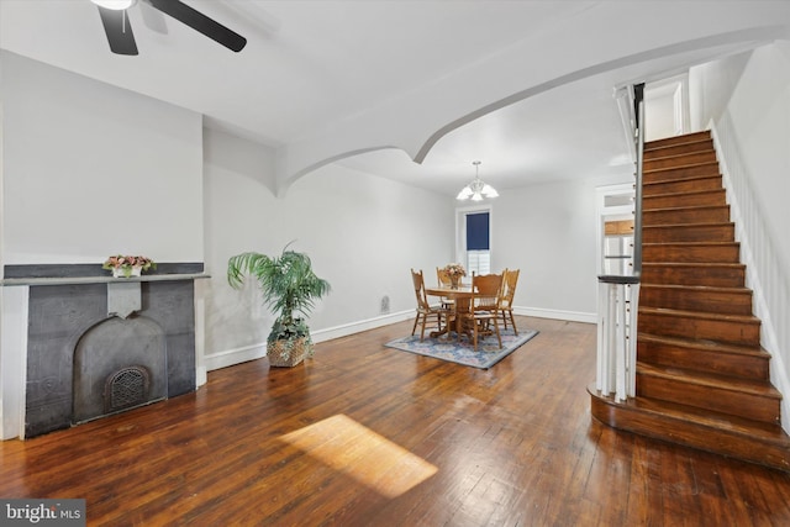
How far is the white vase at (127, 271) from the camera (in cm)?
257.4
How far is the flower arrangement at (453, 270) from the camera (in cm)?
475.0
